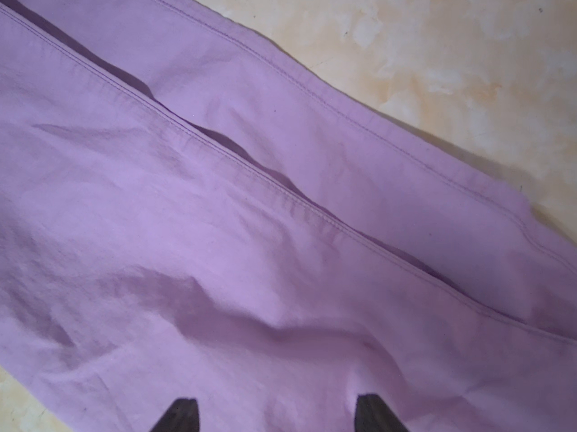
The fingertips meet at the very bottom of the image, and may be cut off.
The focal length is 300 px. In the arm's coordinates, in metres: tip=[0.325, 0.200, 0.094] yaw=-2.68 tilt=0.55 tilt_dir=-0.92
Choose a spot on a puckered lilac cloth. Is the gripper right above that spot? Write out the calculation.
Puckered lilac cloth: at (172, 225)
Going straight down, the gripper lands at: (287, 357)
Offset right in the image: about -0.069 m
Offset up in the image: about 0.071 m
Image right, in the arm's axes = (cos(yaw), sin(yaw)) = (cos(-2.68), sin(-2.68)) = (-0.895, -0.445)
Image up, in the arm's axes = (-sin(yaw), cos(yaw)) = (0.445, -0.895)
Move = offset right * image right + offset up * image up = -0.069 * (-0.895, -0.445) + 0.071 * (0.445, -0.895) = (0.093, -0.033) m
New position = tip + move = (0.325, 0.200) + (0.093, -0.033) = (0.418, 0.167) m
Length of the move = sqrt(0.093^2 + (-0.033)^2) = 0.099 m
Lined up (within 0.02 m)? 0.099 >= 0.02, so no
